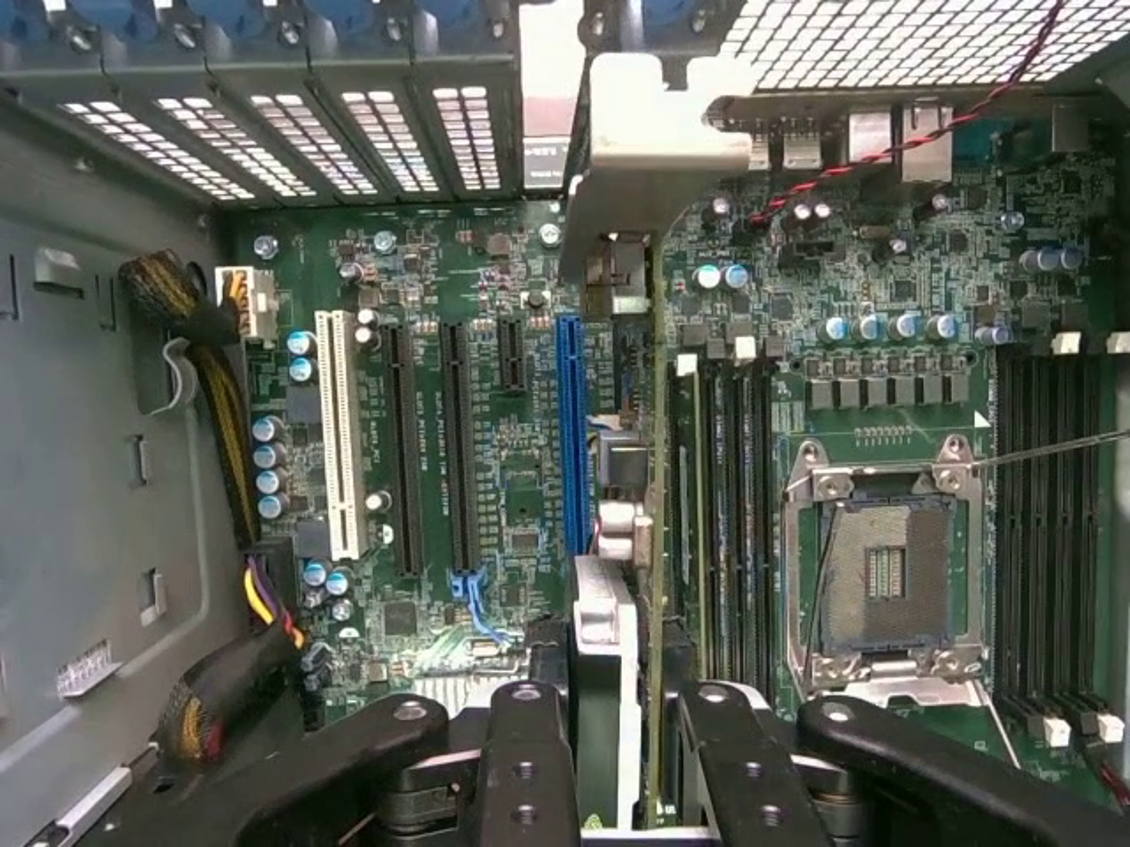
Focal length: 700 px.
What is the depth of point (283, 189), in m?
0.223
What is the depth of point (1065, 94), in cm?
22.4
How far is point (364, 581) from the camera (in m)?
0.255
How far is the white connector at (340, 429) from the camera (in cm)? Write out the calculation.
Actual span ≈ 8.5 cm
Edge pixels: (334, 310), (348, 559)
Span in the image = √((348 − 334)² + (559 − 310)²) = 249 px
Distance = focal length × actual span / span in the image = 700 × 8.5 / 249 = 23.9 cm
